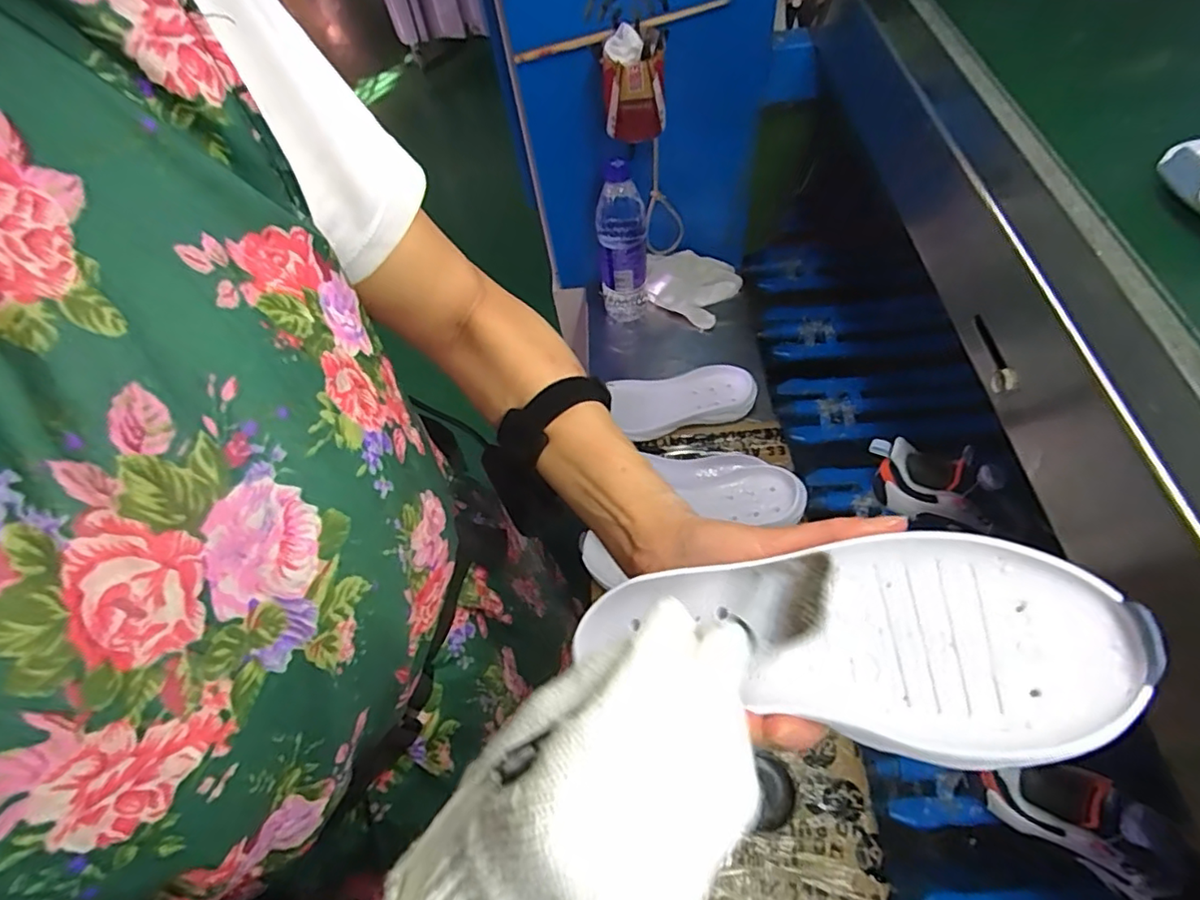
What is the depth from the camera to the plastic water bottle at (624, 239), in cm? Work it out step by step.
Edges: (615, 158), (626, 322)
Physical size across the view ≈ 21.5 cm
Apparent size = √((626 - 615)² + (322 - 158)²) = 164 px
Focal length ≈ 590 px
Distance from the camera = focal length · physical size / apparent size = 590 · 21.5 / 164 = 77.3 cm
